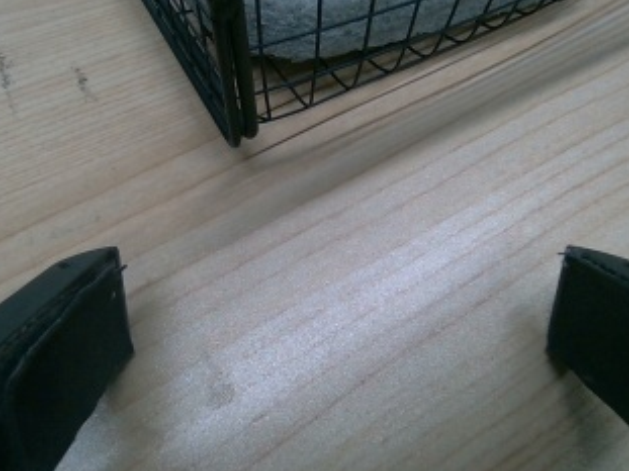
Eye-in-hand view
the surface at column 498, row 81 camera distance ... 138 millimetres.
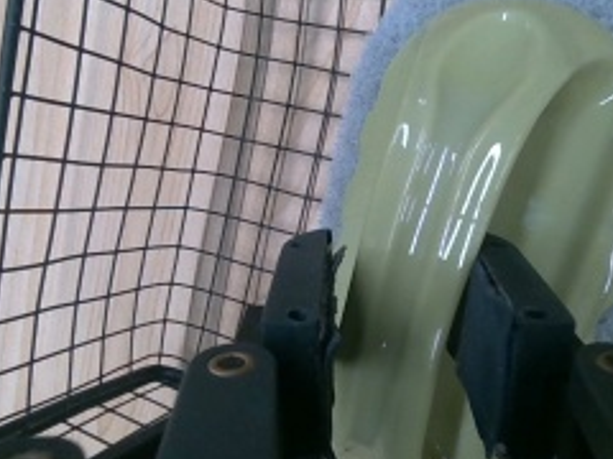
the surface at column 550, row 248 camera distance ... 95 millimetres.
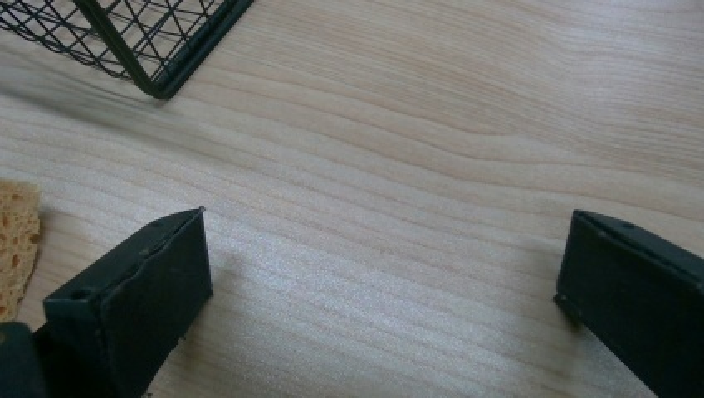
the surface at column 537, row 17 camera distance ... 145 millimetres.
